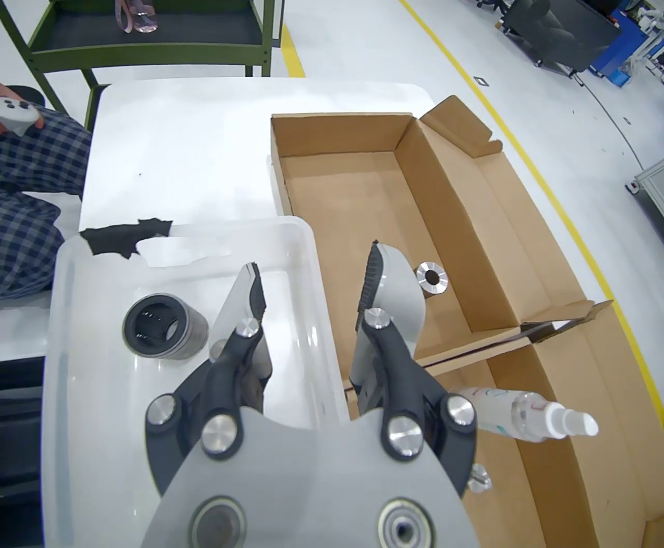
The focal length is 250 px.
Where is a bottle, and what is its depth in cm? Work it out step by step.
Location: (520, 409)
Opposite edges: (525, 441), (531, 392)
Size in the image = sqrt((531 - 525)^2 + (441 - 392)^2) = 49 px
Real size: about 4.0 cm
Distance from the camera = focal length * real size / size in the image = 250 * 4.0 / 49 = 20.4 cm
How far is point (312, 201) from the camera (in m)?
0.348
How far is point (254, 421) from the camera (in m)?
0.061
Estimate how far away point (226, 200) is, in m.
0.333
